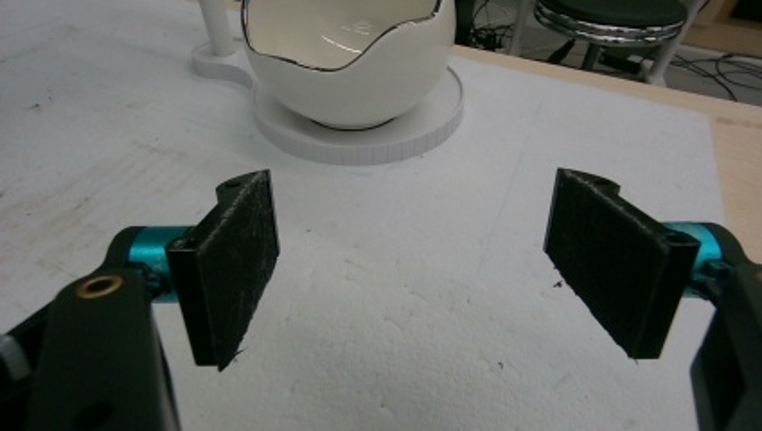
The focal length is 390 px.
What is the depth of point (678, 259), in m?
0.072
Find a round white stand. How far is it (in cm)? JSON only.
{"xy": [403, 139], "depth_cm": 26.2}
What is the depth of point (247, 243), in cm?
9.1
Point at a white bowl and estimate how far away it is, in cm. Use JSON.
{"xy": [345, 72], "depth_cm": 20.9}
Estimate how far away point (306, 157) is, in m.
0.265
